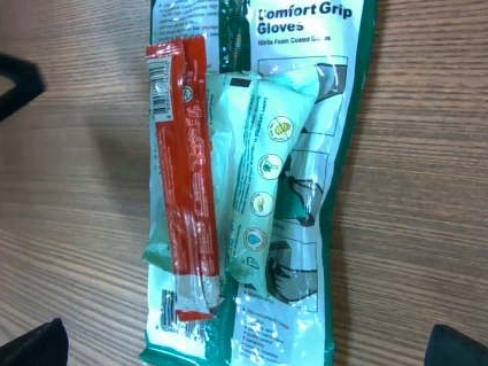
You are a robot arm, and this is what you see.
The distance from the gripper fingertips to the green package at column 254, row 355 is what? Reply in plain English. It's 0.14m.
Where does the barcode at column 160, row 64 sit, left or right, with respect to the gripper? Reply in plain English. For the barcode at column 160, row 64, it's left.
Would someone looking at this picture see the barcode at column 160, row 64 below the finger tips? No.
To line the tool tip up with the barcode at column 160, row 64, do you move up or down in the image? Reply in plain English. In the picture, up.
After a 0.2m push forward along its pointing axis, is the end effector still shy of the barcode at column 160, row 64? No
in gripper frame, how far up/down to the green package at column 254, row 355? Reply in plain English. Move 0.11m down.
